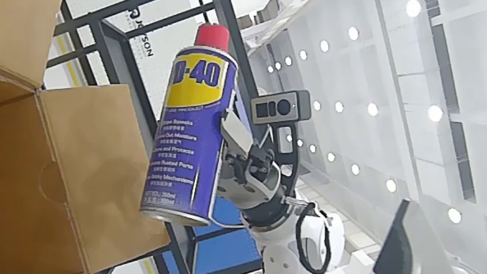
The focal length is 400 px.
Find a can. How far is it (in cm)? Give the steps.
Pixel: (189, 132)
Edge pixels: (161, 115), (222, 129)
Size in the image = sqrt((222 - 161)^2 + (129 - 115)^2) = 63 px
True size ≈ 5.6 cm
Distance = focal length * true size / size in the image = 400 * 5.6 / 63 = 35.6 cm
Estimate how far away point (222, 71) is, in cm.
35.6
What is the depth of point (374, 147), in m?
6.356
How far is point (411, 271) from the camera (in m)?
0.095
